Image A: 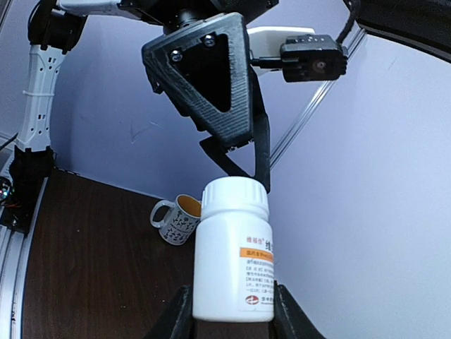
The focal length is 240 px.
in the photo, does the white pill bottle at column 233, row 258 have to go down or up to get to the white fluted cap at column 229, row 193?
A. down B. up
B. up
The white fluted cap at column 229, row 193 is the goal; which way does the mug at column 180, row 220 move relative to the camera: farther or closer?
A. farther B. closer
B. closer
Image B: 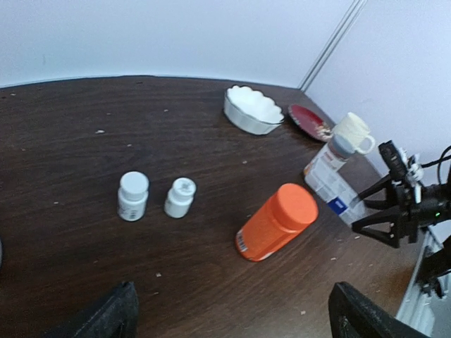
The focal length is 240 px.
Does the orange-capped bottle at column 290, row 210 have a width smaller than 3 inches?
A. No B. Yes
B. Yes
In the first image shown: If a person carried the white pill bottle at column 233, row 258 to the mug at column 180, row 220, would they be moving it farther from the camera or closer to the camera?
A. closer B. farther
B. farther
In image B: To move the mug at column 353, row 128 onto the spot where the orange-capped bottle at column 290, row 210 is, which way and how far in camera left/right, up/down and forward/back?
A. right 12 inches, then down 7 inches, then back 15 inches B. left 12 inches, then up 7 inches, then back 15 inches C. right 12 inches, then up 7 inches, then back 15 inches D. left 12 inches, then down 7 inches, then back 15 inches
D. left 12 inches, then down 7 inches, then back 15 inches
